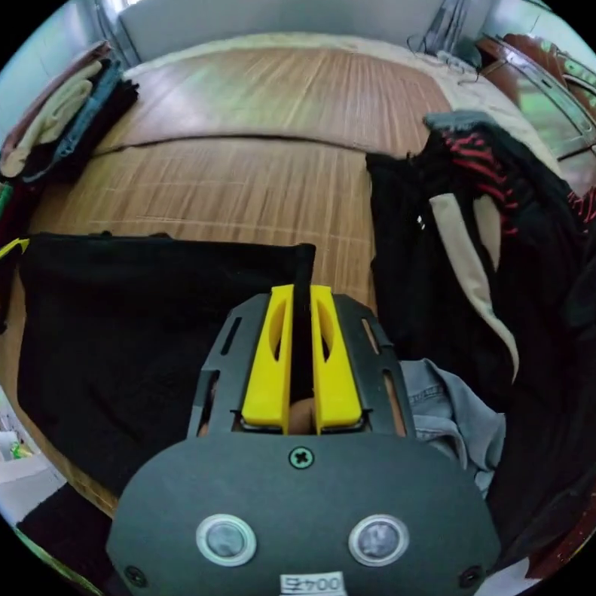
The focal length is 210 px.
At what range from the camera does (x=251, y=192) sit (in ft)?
0.707

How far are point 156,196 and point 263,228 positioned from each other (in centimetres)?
16.3

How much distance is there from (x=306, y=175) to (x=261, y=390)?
0.231 metres

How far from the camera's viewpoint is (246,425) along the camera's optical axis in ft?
0.194

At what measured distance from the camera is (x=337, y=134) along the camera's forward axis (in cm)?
23.3

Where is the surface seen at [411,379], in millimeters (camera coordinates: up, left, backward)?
(-64, -89, -143)

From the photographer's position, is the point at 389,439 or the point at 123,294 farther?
the point at 123,294

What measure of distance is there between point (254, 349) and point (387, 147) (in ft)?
1.015

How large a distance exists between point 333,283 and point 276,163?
0.165 metres

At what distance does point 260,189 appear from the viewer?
0.709 ft

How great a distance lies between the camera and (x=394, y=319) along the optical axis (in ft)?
0.549

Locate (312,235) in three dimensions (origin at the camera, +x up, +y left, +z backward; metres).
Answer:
(0.063, -0.014, -0.204)

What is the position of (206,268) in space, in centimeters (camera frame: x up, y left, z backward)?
(2.8, 8.7, -18.7)

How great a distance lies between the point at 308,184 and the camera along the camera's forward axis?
0.216m

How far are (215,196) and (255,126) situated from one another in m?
0.131

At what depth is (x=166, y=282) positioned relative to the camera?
18.7cm

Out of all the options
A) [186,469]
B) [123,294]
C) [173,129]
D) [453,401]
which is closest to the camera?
[186,469]

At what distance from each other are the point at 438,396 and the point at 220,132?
41.2 centimetres

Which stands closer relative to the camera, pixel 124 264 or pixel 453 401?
pixel 453 401

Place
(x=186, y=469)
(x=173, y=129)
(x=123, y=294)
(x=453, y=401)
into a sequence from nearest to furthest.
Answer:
(x=186, y=469) < (x=453, y=401) < (x=123, y=294) < (x=173, y=129)

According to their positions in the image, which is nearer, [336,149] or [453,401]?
[453,401]

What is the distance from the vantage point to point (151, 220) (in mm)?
212

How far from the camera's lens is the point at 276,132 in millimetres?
233
